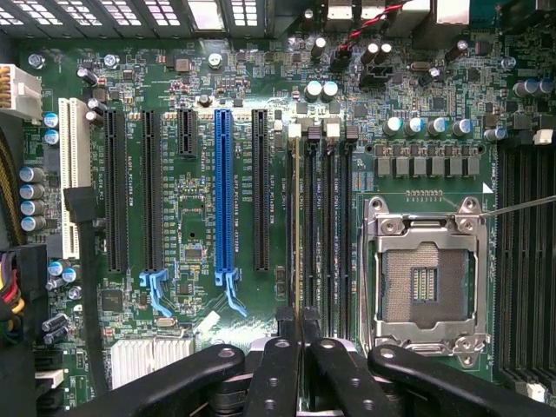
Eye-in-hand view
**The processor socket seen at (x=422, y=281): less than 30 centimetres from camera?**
Yes

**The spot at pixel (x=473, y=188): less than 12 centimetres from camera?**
No

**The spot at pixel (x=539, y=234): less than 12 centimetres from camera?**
No

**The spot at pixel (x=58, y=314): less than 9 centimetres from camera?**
No

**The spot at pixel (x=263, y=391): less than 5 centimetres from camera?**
No

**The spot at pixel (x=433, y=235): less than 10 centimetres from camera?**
No

